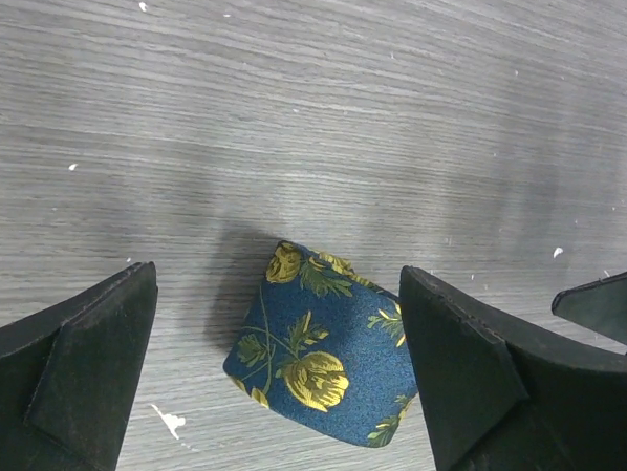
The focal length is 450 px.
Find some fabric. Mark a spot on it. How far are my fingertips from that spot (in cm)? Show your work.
Where the fingertips would meet: at (276, 276), depth ≈ 14.9 cm
Fabric: at (319, 358), depth ≈ 17.6 cm
Ahead = object depth − fingertip depth = 17.6 − 14.9 = 2.7 cm
Right of the fingertips ≈ 1.6 cm
Down from the fingertips ≈ 3.5 cm
Straight-line distance = √(ahead² + right² + down²) = √(2.7² + 1.6² + 3.5²) = 4.7 cm
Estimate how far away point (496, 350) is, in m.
0.083
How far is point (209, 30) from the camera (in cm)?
20.1
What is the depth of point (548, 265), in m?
0.317
